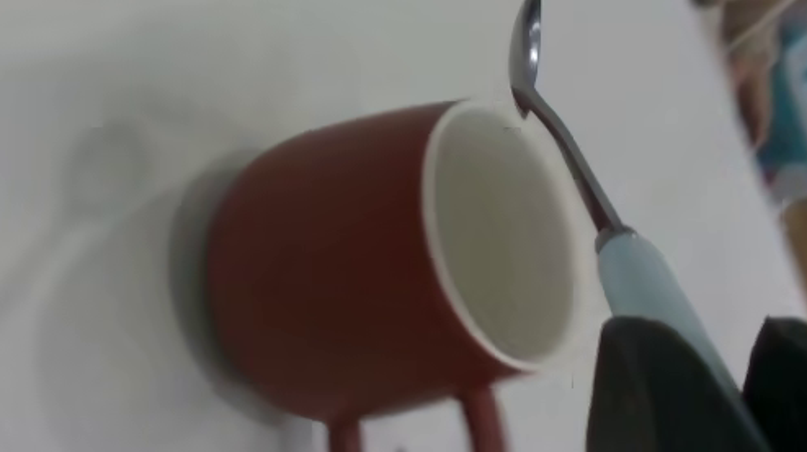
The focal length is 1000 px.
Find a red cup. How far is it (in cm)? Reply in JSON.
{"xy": [389, 266], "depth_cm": 25.2}
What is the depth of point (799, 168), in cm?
133.0
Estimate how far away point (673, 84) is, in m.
0.671
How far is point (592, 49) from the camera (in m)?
0.583
